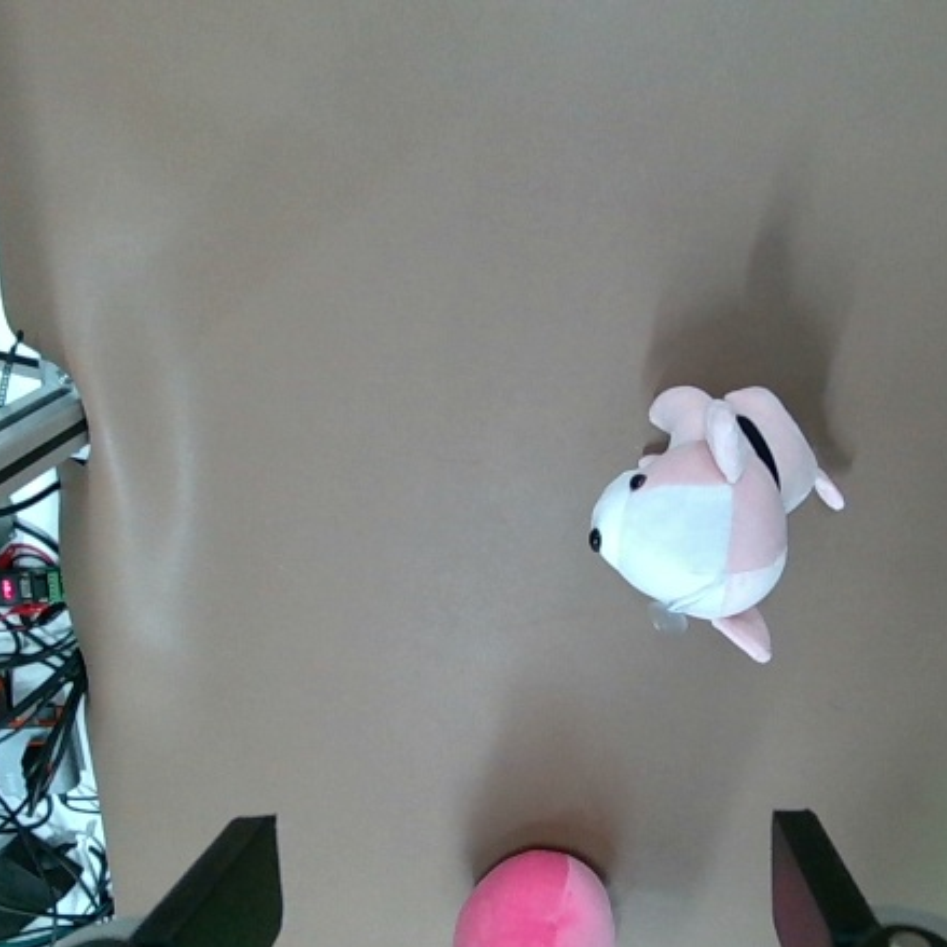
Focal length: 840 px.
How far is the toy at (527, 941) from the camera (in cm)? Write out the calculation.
Actual span ≈ 14.8 cm
Opposite edges: (454, 941), (613, 941)
Apparent span = 613 - 454 = 159 px
Depth = focal length · actual span / apparent span = 840 · 14.8 / 159 = 78.2 cm
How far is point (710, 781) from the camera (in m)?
0.755
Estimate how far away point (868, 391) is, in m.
0.571
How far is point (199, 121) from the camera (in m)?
0.529
